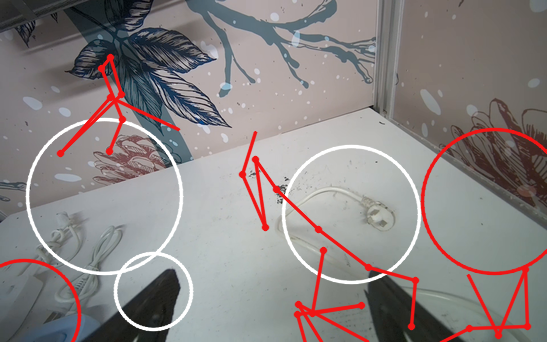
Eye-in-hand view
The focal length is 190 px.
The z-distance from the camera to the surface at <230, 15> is 0.424 m.
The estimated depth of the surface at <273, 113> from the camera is 0.546 m.
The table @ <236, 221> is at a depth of 0.338 m.
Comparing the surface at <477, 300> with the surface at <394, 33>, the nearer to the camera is the surface at <477, 300>.
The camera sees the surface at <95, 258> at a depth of 0.348 m.
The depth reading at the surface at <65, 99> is 0.469 m.
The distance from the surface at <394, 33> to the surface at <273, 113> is 0.331 m.
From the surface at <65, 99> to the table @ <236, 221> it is 0.524 m.
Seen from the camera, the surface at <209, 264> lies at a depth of 0.288 m.
